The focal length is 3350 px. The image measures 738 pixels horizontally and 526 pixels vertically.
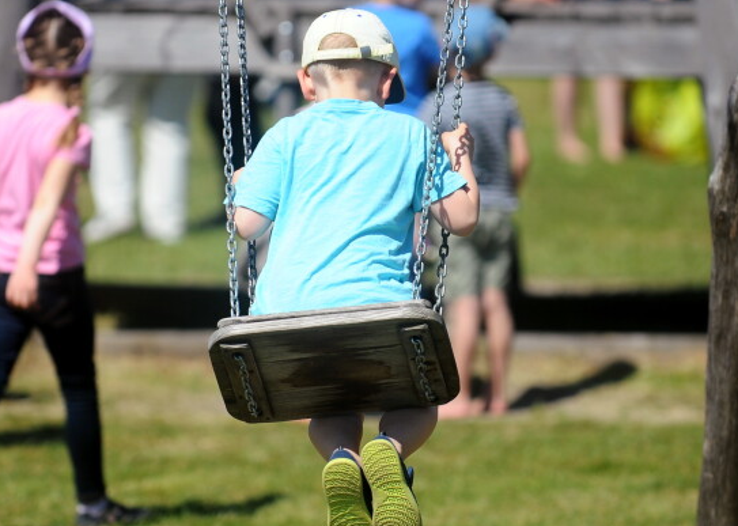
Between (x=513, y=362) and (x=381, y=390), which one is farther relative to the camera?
(x=513, y=362)

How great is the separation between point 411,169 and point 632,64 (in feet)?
26.0

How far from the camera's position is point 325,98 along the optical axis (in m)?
7.99

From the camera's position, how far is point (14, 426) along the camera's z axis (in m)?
14.3

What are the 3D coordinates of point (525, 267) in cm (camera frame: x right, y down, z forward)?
(105, 3, 2246)

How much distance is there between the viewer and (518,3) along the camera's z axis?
16054mm

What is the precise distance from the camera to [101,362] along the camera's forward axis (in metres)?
16.7

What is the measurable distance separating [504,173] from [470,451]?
1.69 m

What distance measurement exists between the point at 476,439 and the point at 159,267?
826 centimetres

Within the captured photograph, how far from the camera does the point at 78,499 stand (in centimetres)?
1117

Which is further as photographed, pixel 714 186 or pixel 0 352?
pixel 0 352

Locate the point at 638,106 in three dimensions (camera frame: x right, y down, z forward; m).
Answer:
(2.69, -1.56, 33.45)

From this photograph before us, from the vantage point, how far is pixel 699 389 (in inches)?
618

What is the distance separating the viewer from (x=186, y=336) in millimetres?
17058

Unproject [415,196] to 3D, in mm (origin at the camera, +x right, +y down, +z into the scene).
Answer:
(108, -156, 7849)

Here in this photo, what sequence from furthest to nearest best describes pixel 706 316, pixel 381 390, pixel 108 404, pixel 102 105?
pixel 102 105
pixel 706 316
pixel 108 404
pixel 381 390

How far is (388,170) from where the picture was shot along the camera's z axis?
7.78 m

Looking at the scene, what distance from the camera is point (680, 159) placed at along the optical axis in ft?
106

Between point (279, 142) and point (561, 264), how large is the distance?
14.7 meters

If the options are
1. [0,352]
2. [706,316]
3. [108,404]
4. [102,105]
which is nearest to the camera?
[0,352]

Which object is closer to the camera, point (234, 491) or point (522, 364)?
point (234, 491)

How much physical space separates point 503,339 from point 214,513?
3.57 meters

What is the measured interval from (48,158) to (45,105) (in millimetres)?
198
